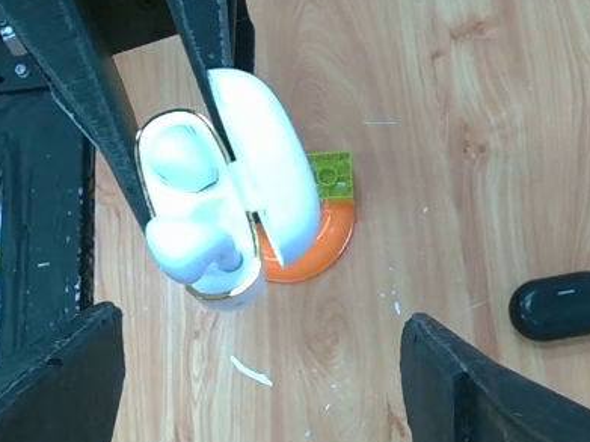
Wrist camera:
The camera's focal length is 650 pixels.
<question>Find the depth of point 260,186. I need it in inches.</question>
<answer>5.8 in</answer>
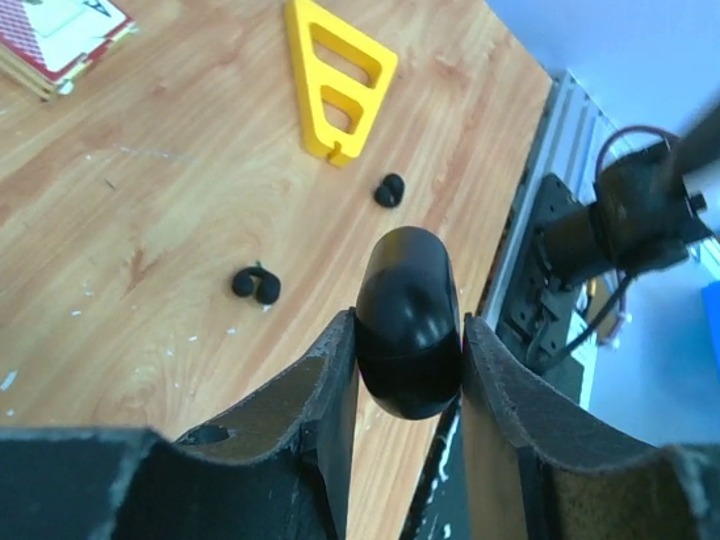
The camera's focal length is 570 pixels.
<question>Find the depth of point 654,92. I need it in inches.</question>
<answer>26.5 in</answer>
